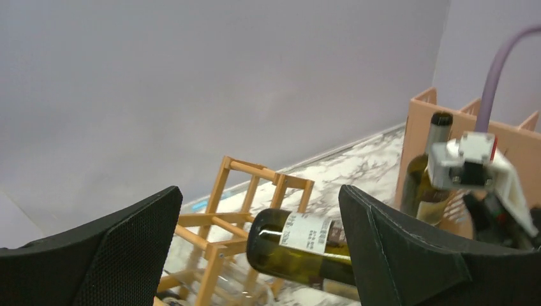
the light-brown wooden rack near (218, 185) forward distance from tips along the gripper's pointing direction	19.5cm
the light-brown wooden rack near (218, 185) L/R of the fingertips	Left
the bottle near (300, 245) L-R distance from jaws	Right 3.4cm
the bottle near (300, 245) approach depth from fingertips	2.6cm
